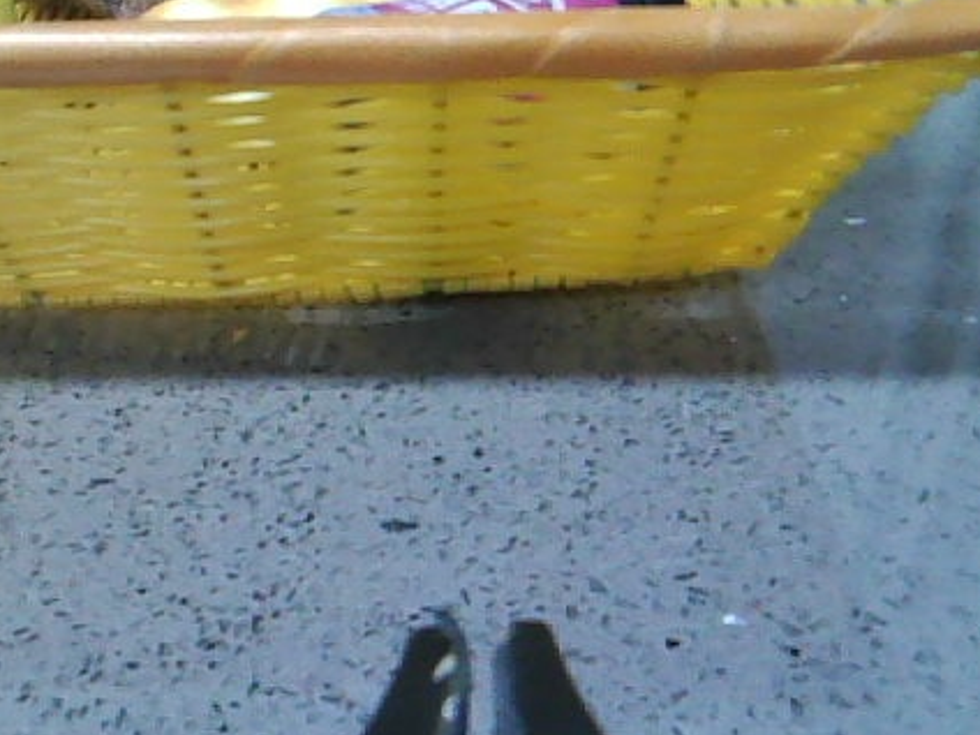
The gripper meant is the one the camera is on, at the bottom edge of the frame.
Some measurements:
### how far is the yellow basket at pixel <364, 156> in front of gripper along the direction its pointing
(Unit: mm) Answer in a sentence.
The remaining forward travel before the fingers are even with the yellow basket at pixel <364, 156> is 88 mm.

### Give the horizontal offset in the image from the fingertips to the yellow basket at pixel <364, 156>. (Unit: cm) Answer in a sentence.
Centering the tool tip on the yellow basket at pixel <364, 156> calls for a sideways translation of 1.6 cm to the left.

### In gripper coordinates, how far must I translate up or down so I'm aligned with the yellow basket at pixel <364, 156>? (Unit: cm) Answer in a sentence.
In the tool frame, the vertical correction needed to align with the yellow basket at pixel <364, 156> is 4.3 cm up.

